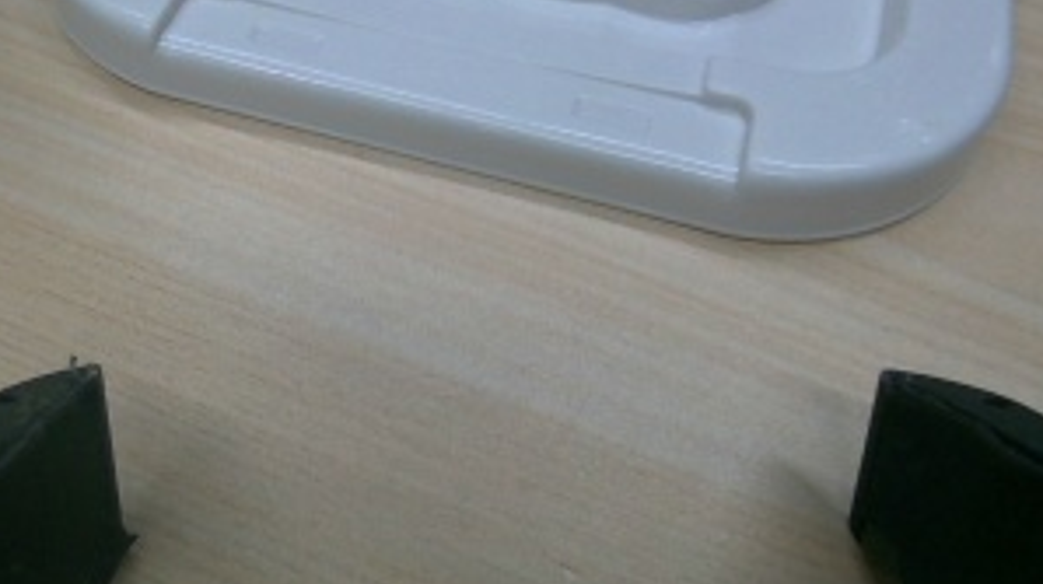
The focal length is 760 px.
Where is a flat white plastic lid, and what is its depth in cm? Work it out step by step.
Position in the image: (551, 82)
Edges: (131, 82), (1006, 82)
Size in the image = 1006 - 131 = 875 px
Actual size ~ 13.9 cm
Distance from the camera = focal length * actual size / size in the image = 760 * 13.9 / 875 = 12.1 cm
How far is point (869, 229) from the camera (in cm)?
11.6
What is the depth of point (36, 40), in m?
0.138
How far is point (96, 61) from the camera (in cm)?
13.1
